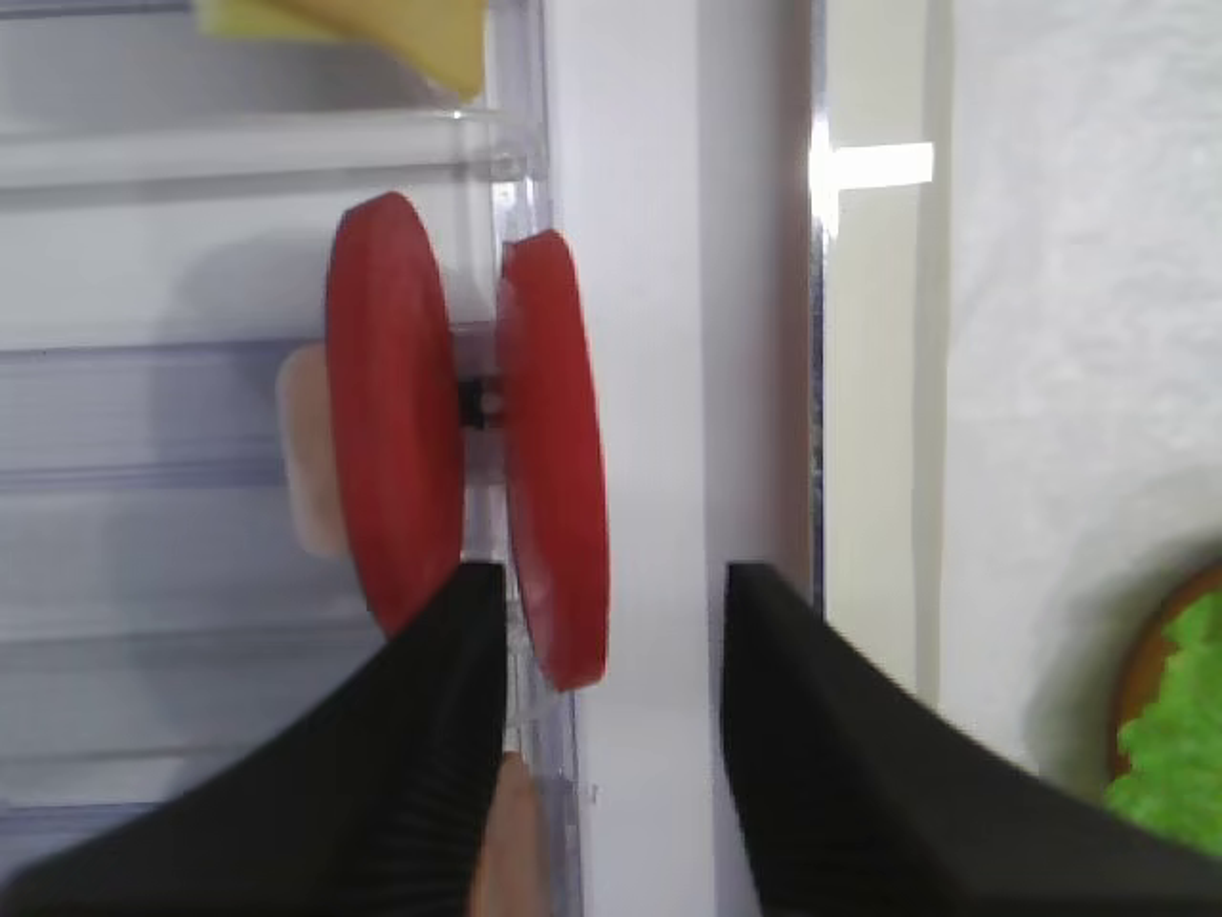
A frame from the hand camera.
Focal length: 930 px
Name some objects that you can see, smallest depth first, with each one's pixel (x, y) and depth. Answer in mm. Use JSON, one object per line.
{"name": "red oval object", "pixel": [556, 484], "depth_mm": 140}
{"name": "red oval object", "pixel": [396, 405], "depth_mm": 145}
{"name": "beige plastic object", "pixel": [302, 383], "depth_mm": 161}
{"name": "beige plastic object", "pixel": [512, 872], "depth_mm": 189}
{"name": "green lettuce", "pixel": [1173, 788], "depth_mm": 212}
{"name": "brown bowl", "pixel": [1140, 675], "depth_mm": 217}

